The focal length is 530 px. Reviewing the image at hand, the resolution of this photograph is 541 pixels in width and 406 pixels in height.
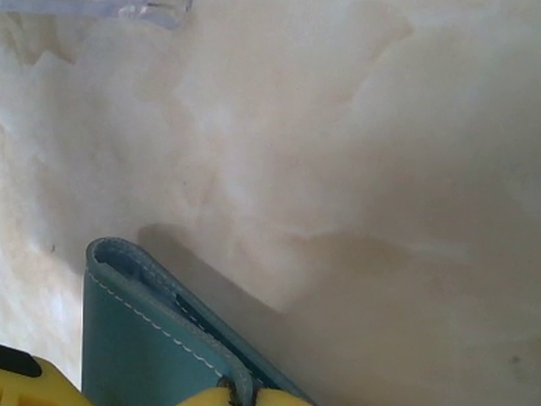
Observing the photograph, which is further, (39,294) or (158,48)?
(39,294)

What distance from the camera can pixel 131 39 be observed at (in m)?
0.112

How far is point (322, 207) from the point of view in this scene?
0.275ft

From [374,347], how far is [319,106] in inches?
1.51

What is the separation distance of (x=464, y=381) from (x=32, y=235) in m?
0.155

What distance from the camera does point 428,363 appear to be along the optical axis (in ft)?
0.249

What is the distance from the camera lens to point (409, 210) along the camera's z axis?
0.240 ft

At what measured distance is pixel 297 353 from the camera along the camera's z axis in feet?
0.313

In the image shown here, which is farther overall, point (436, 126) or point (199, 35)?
point (199, 35)

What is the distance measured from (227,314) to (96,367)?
4.4cm

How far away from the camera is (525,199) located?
62 millimetres

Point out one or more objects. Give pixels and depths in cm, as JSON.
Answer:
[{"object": "credit cards", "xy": [136, 343], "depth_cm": 11.1}]

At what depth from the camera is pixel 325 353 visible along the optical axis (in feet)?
0.296

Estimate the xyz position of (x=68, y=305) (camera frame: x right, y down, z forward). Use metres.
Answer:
(-0.068, 0.034, 0.171)

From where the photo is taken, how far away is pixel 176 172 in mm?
110

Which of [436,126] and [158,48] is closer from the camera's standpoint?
[436,126]

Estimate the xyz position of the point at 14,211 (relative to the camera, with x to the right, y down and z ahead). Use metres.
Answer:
(-0.096, 0.003, 0.191)

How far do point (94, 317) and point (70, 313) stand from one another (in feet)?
0.187
